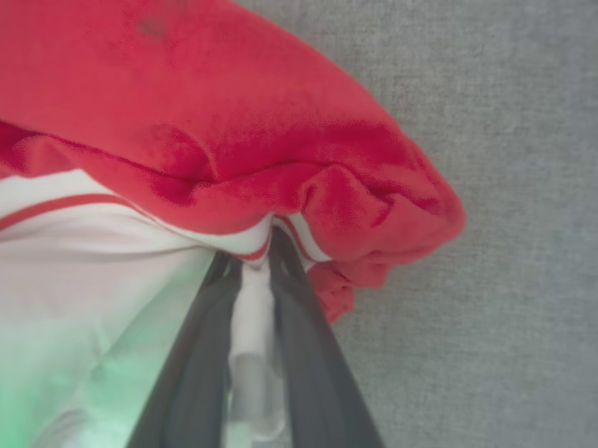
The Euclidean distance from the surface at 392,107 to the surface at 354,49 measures 2 cm.
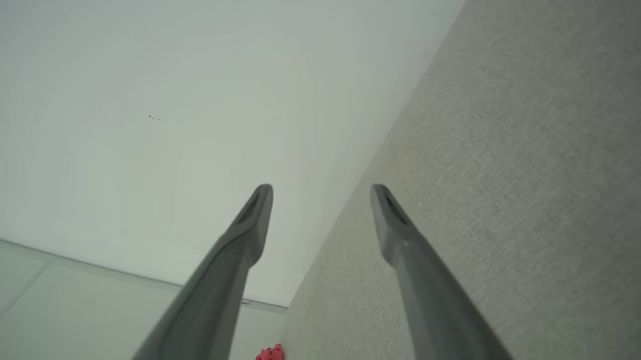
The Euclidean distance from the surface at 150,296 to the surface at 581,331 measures 126 cm.
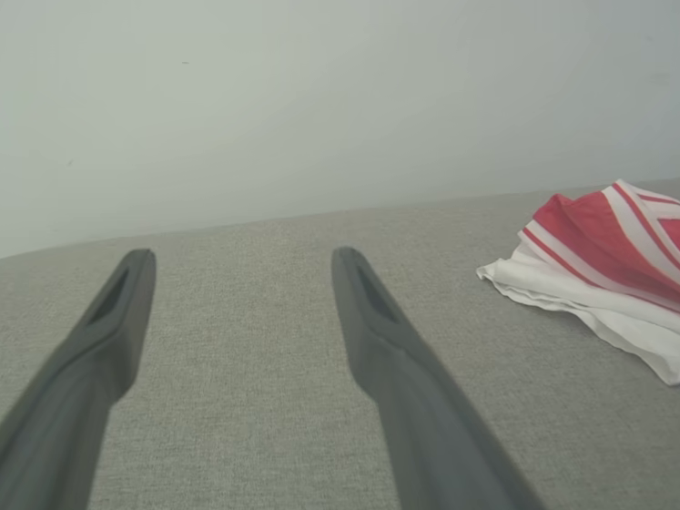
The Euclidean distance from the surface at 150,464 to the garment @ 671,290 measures 31 cm.
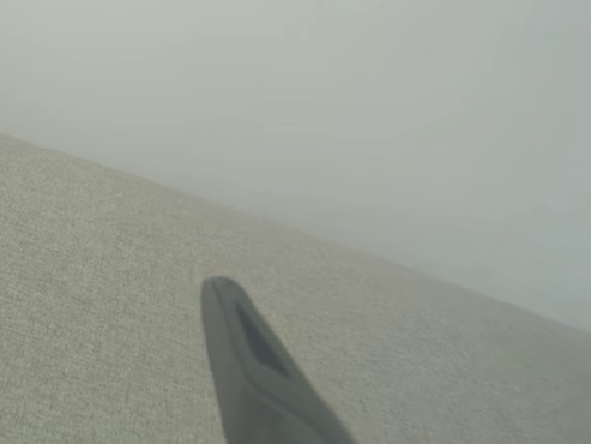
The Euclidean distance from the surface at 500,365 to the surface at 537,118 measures 33 cm.
